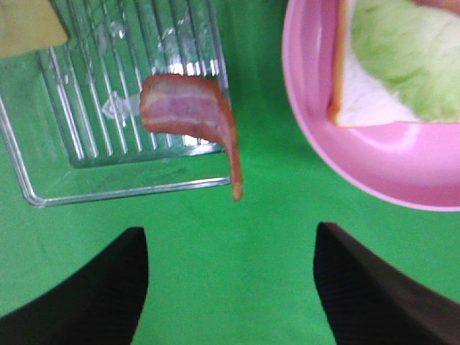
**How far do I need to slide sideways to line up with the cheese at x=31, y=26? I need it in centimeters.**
Roughly 11.5 cm to the left.

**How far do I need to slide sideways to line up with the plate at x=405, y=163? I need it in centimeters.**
Roughly 12.3 cm to the right.

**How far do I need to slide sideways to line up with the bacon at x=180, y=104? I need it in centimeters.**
Roughly 3.1 cm to the left.

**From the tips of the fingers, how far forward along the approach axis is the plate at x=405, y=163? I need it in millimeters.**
That'd be 124 mm.

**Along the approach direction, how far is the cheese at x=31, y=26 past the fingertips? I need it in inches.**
5.0 in in the pointing direction.

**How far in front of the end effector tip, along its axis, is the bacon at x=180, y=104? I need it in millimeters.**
Still 136 mm.

